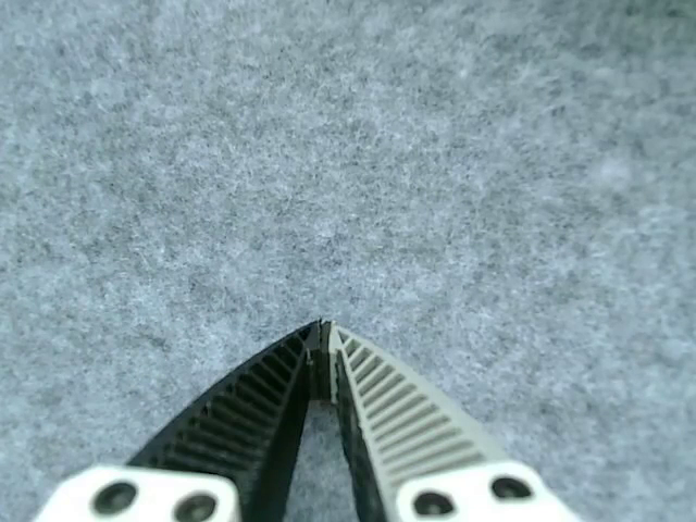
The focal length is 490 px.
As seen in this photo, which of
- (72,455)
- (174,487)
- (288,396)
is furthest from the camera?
(72,455)

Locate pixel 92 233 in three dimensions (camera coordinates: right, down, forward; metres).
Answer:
(-0.072, -0.007, 0.143)

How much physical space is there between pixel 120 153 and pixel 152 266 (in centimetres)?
3.4

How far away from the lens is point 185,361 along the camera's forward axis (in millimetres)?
146

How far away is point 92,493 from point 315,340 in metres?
0.062

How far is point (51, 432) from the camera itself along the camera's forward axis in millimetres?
151

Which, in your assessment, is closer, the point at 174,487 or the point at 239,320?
the point at 174,487

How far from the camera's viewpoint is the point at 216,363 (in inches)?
5.70

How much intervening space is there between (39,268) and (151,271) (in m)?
0.034

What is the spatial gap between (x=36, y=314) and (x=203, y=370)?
0.177 feet

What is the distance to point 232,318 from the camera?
5.69 inches

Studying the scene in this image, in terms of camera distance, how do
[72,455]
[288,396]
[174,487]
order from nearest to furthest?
[174,487]
[288,396]
[72,455]

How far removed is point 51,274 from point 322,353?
8.6 cm

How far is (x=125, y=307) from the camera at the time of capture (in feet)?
0.479

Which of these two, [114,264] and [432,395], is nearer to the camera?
[432,395]

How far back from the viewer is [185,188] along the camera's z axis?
0.454 ft

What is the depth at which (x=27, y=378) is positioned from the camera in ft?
0.496

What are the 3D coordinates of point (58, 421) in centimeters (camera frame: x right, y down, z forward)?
(-8.6, 5.0, 15.1)

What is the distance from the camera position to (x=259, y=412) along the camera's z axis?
0.104m

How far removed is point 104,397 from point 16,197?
6.5 centimetres

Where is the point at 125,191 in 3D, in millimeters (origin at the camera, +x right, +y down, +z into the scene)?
(-61, -18, 141)

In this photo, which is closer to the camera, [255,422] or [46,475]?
[255,422]

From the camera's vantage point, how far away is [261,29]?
0.126 metres
